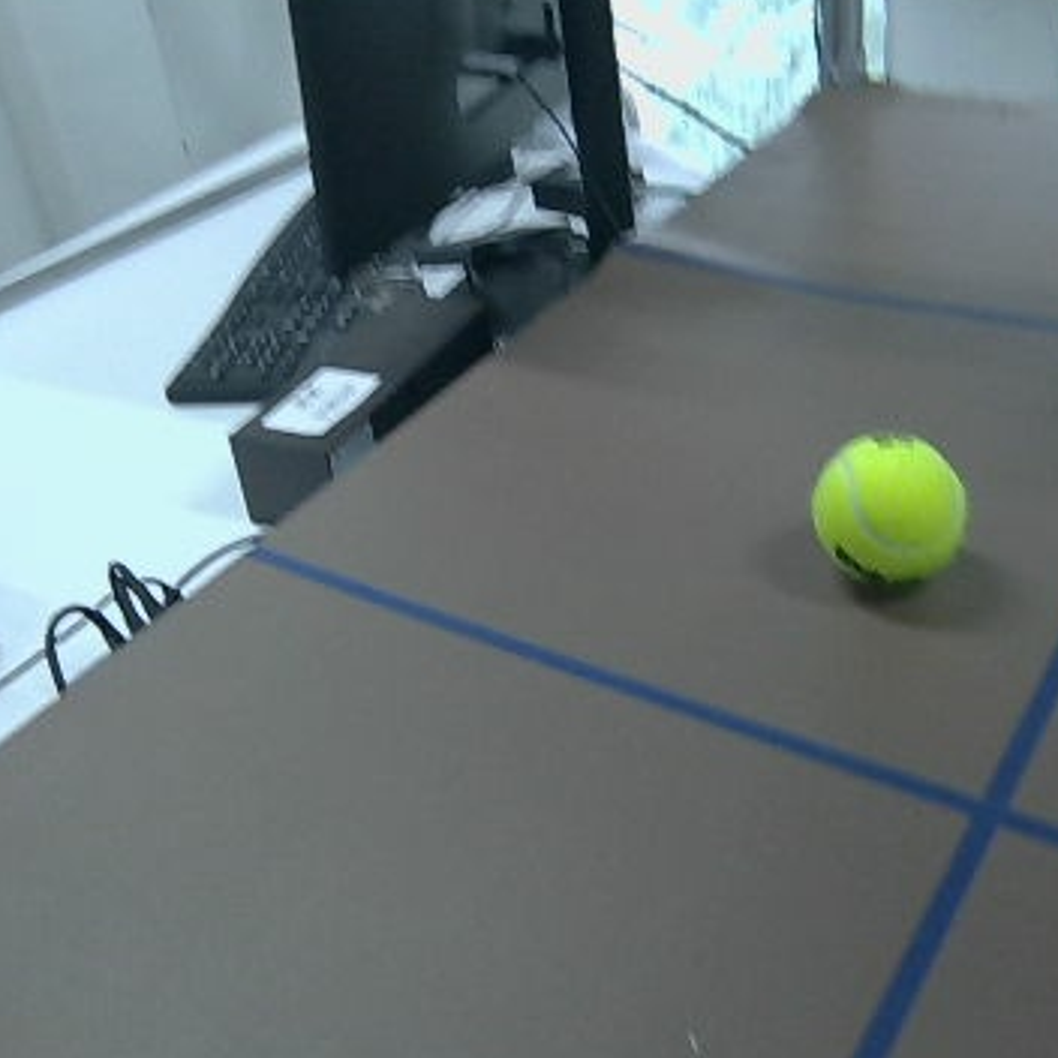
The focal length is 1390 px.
How far should the jaws open to grab the ball @ (888, 500) (inches)? Digits only.
Answer:
2.7
Seen from the camera, which is farther off, the ball @ (888, 500) or the keyboard?
Answer:
keyboard
